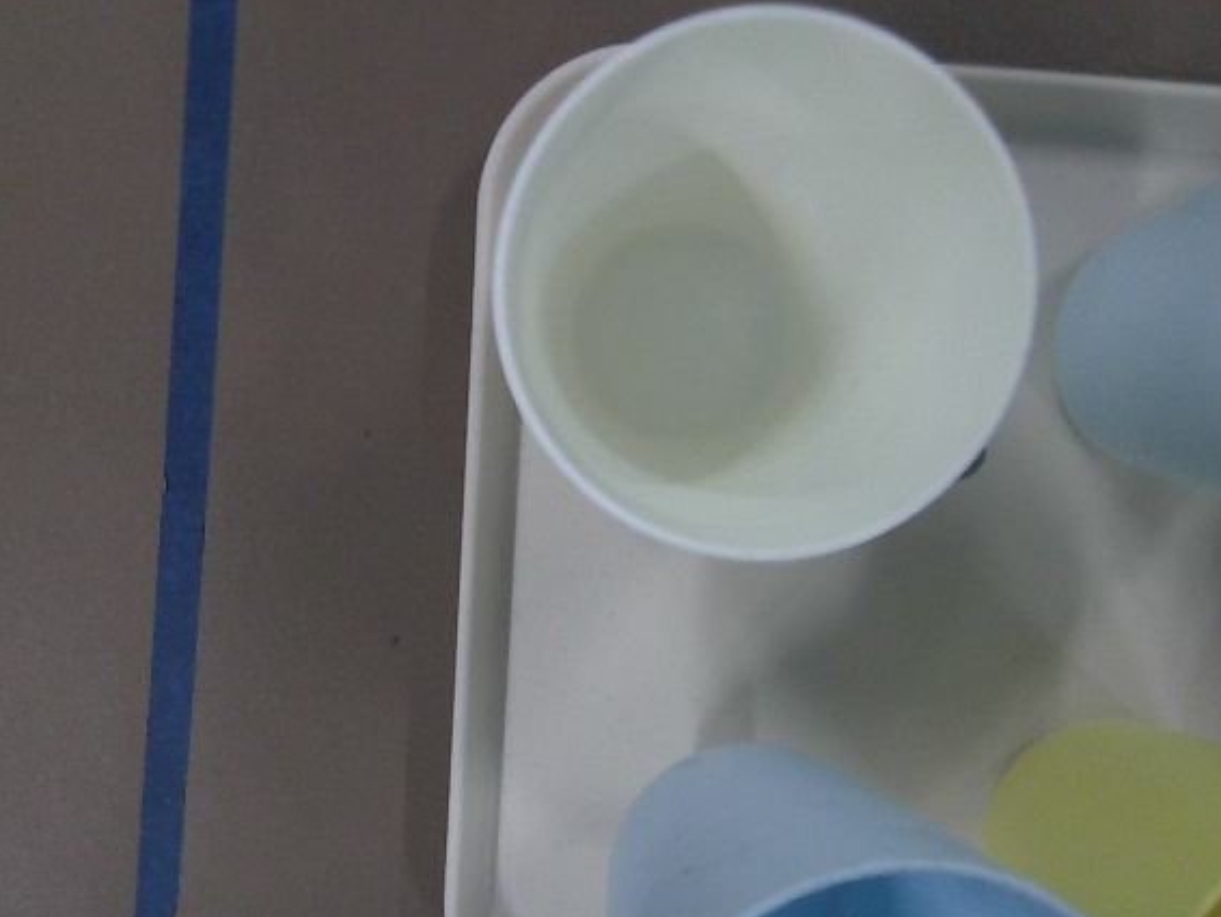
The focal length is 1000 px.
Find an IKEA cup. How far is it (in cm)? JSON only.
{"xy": [762, 247], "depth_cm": 21.7}
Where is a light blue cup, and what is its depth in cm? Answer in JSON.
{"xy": [782, 898], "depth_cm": 14.4}
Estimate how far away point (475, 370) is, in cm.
21.3
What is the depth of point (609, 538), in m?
0.228
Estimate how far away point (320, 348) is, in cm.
22.3
